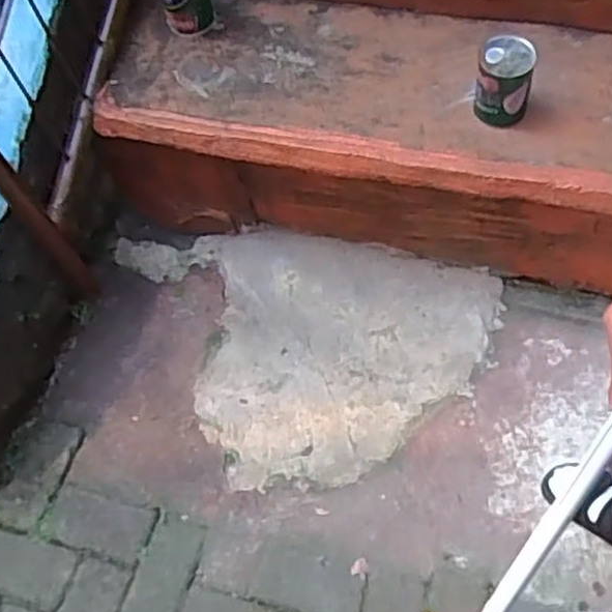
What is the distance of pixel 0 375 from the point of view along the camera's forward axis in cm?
150.5

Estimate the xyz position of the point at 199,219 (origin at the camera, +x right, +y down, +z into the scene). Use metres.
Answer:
(-0.247, -0.208, 1.715)

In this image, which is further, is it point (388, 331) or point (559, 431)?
point (388, 331)

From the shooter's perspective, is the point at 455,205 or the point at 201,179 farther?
the point at 201,179

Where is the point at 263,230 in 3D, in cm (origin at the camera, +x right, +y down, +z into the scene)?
(-9.6, -18.0, 169.0)

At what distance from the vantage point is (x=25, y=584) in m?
1.448

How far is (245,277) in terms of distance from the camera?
1.673 metres

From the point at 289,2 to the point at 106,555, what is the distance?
1188 millimetres

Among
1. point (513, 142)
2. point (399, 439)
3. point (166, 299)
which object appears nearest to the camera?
point (513, 142)

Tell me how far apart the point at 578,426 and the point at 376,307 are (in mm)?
489

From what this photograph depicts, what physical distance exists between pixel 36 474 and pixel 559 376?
108.4cm

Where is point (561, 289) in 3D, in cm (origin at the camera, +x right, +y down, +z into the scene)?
(56.9, -3.8, 156.3)

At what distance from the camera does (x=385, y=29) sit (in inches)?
58.24

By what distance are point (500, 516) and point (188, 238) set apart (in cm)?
92.4

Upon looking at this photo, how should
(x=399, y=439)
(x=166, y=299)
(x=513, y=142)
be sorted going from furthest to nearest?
1. (x=166, y=299)
2. (x=399, y=439)
3. (x=513, y=142)

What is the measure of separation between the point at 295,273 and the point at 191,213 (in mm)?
294

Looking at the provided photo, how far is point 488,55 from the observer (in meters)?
1.216

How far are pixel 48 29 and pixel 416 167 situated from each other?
2.459 ft

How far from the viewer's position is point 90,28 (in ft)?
4.893

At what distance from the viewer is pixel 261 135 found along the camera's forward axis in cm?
141.2

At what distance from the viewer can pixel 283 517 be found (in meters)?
1.439

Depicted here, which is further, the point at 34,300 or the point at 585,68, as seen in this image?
the point at 34,300

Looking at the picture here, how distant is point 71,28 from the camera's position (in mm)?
1458
